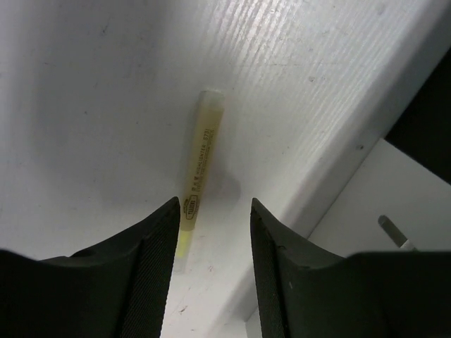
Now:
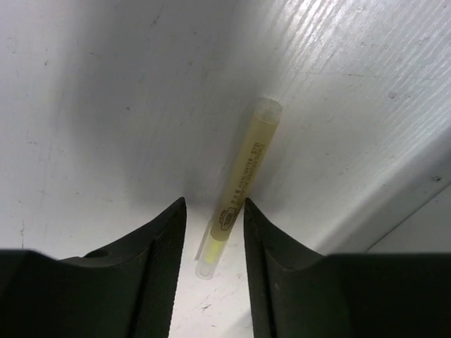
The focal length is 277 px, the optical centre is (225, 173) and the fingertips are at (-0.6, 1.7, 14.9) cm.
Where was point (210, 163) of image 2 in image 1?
[168, 156]
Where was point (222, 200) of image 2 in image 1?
[183, 189]
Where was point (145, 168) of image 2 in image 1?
[107, 170]
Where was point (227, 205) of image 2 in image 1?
[189, 194]
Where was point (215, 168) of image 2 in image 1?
[174, 160]
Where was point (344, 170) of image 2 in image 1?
[286, 148]
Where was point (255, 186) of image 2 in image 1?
[211, 172]
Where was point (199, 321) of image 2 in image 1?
[178, 327]
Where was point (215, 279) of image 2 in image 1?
[188, 276]
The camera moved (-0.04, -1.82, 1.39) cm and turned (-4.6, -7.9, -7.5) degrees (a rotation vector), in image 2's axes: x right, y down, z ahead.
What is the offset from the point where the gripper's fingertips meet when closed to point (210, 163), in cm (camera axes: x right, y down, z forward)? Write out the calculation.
In image 1: (168, 156)
Lens distortion: small
With the camera's turn undone = (168, 156) rotated by (4.6, 7.9, 7.5) degrees = (211, 129)
Disparity in y = 129 − 163 = -34 px
Pixels from centre = 129 − 173 = -44 px
Depth = (focal length × move down − pixels from centre × move ahead) ÷ disparity = (277 × (-1.82) − (-44) × 1.39) ÷ (-34) = (-504.14 − (-61.16)) ÷ (-34) = -442.98 ÷ (-34) = 13.0 cm
Right of the camera = (x − centre x) × depth ÷ focal length = (210 − 225) × 13.0 ÷ 277 = -0.7 cm
Down from the camera = (y − centre y) × depth ÷ focal length = (163 − 173) × 13.0 ÷ 277 = -0.5 cm
Offset = (right, down, depth) − fingertips = (-0.7, -0.5, 13.0) − (-0.6, 1.7, 14.9) = (-0.1, -2.2, -1.9) cm
Between the fingers? no
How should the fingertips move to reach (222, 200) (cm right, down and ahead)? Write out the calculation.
In image 1: (183, 189)
Lens distortion: small
With the camera's turn undone = (183, 189) rotated by (4.6, 7.9, 7.5) degrees = (221, 164)
Disparity in y = 164 − 200 = -36 px
Pixels from centre = 164 − 173 = -9 px
Depth = (focal length × move down − pixels from centre × move ahead) ÷ disparity = (277 × (-1.82) − (-9) × 1.39) ÷ (-36) = (-504.14 − (-12.51)) ÷ (-36) = -491.63 ÷ (-36) = 13.7 cm
Right of the camera = (x − centre x) × depth ÷ focal length = (222 − 225) × 13.7 ÷ 277 = -0.1 cm
Down from the camera = (y − centre y) × depth ÷ focal length = (200 − 173) × 13.7 ÷ 277 = 1.3 cm
Offset = (right, down, depth) − fingertips = (-0.1, 1.3, 13.7) − (-0.6, 1.7, 14.9) = (0.5, -0.4, -1.2) cm
Between the fingers? maybe
